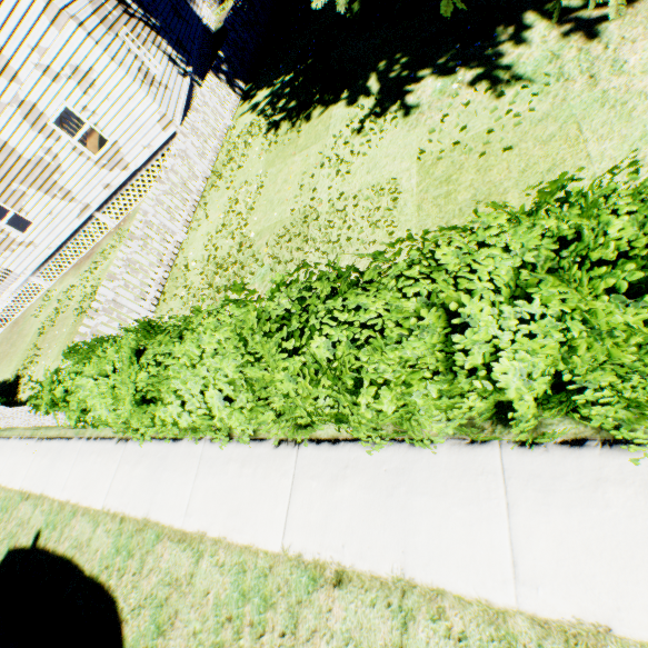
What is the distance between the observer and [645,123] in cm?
377

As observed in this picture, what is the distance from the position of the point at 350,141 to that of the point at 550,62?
333 cm

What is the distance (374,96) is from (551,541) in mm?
7885

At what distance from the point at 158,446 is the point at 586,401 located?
19.2 feet

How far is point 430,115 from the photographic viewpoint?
5.96m

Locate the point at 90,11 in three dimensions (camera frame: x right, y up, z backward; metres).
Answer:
(-7.15, 9.57, -10.97)

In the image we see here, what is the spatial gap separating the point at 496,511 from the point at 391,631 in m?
1.29

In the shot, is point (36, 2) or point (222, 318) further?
point (36, 2)

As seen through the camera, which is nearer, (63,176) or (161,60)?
(63,176)

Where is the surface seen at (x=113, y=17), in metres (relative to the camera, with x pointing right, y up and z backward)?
(-7.11, 10.38, -12.12)

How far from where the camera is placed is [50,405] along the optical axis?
491cm

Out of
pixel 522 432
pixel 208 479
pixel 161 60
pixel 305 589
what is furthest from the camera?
pixel 161 60

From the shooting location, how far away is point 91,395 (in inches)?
168

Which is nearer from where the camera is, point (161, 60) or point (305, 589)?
point (305, 589)

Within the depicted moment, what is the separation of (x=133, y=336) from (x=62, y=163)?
471 inches

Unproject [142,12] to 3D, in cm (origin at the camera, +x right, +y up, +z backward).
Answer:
(-733, 1259, -1449)

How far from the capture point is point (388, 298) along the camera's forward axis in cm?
239

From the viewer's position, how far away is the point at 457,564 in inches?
112

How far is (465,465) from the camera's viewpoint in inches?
124

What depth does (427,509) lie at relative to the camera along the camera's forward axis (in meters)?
3.14

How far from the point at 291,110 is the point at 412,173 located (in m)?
5.70

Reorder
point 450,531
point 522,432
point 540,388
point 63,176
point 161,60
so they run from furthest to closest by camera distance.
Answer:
point 161,60
point 63,176
point 450,531
point 522,432
point 540,388

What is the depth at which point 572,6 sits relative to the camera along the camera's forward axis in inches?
206
